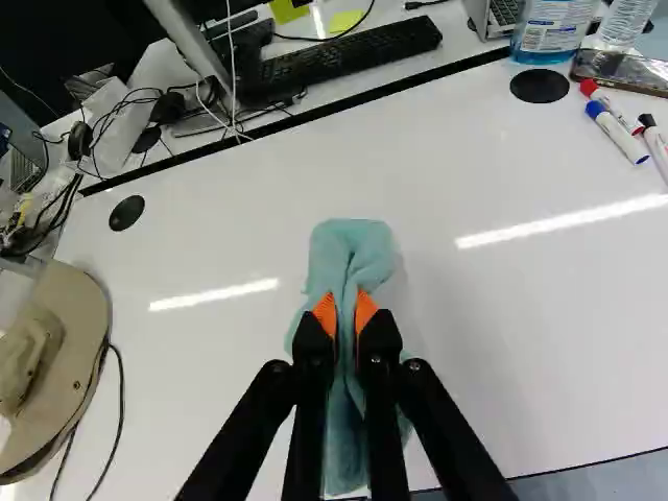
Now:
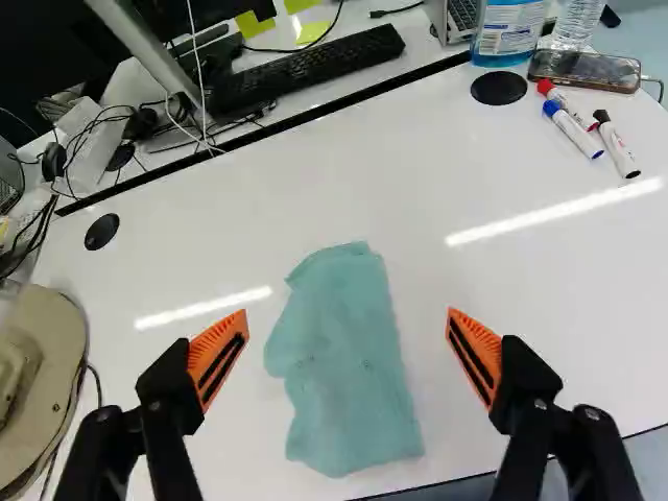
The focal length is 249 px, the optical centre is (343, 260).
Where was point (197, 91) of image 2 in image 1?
[228, 76]
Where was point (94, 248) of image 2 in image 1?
[118, 229]
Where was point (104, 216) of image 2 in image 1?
[130, 197]
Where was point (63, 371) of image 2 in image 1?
[85, 348]
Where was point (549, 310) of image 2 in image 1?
[589, 316]
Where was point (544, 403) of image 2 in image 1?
on the gripper
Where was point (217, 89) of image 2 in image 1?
[246, 75]
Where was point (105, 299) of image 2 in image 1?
[129, 279]
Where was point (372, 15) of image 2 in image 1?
[407, 6]
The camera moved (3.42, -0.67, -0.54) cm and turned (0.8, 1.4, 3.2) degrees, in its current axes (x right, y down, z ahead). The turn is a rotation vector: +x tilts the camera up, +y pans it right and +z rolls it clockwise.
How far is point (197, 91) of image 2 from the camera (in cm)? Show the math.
In image 1: (228, 76)
Lens distortion: small
With the camera's turn undone = (228, 76) rotated by (-0.8, -1.4, -3.2) degrees = (212, 86)
Disparity in x = 212 - 197 = 15 px
Pixels from centre = 212 - 343 = -131 px
Depth = (focal length * move right - pixels from centre * move ahead) / disparity = (249 * 3.42 - (-131) * (-0.54)) / 15 = (851.58 - 70.74) / 15 = 780.84 / 15 = 52.1 cm
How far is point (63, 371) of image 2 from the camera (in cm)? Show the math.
In image 1: (85, 348)
Lens distortion: too large to triangulate
Estimated depth ≈ 38.0 cm
